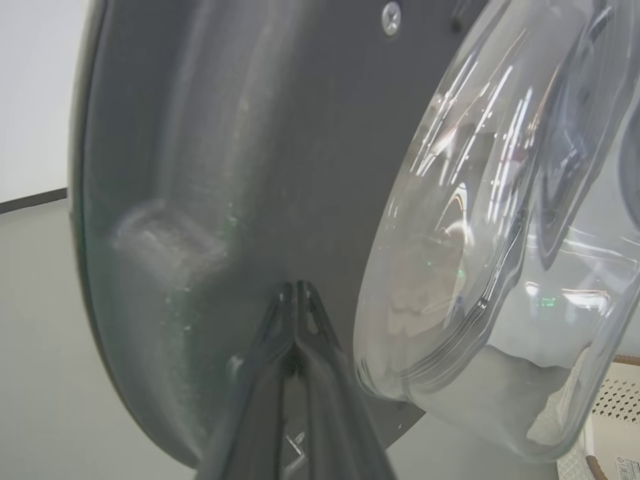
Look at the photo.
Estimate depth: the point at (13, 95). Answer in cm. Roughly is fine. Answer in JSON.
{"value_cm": 82}
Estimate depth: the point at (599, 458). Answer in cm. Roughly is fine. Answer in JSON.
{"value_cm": 48}
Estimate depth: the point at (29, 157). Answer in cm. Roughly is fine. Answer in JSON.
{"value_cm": 93}
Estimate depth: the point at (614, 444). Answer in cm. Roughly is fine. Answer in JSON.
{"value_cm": 50}
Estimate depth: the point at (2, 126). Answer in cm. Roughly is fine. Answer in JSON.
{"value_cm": 86}
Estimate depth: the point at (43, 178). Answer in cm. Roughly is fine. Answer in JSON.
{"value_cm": 98}
